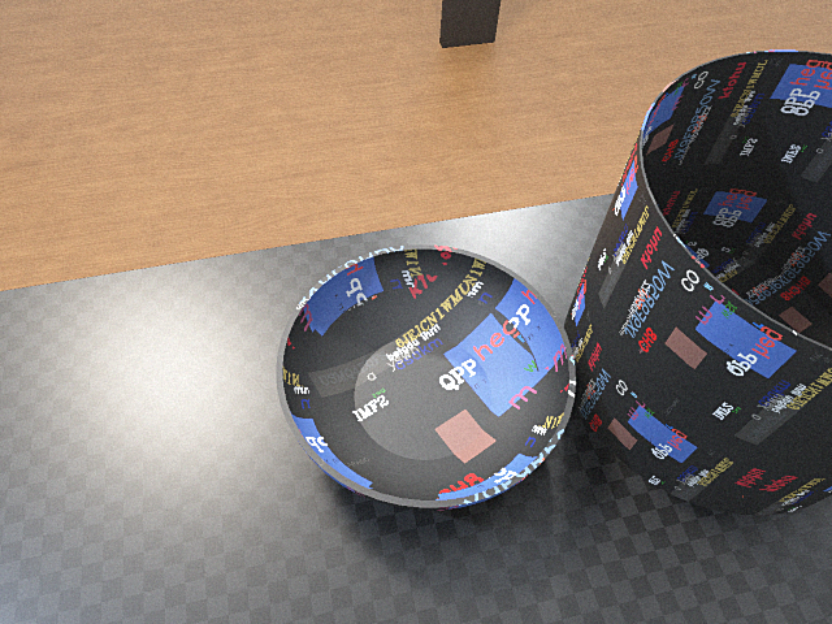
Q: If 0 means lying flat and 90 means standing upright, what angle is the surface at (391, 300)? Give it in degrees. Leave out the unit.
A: 41
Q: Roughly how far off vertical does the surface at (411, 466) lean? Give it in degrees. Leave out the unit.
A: 59
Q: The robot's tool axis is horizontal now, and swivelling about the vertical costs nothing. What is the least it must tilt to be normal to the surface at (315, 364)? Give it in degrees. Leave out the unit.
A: 47
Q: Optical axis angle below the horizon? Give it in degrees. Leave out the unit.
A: 56
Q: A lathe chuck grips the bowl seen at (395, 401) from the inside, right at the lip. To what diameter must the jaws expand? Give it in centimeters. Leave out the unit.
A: 16.6
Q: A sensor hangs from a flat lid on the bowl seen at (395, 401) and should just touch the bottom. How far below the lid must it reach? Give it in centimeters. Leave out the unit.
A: 4.5
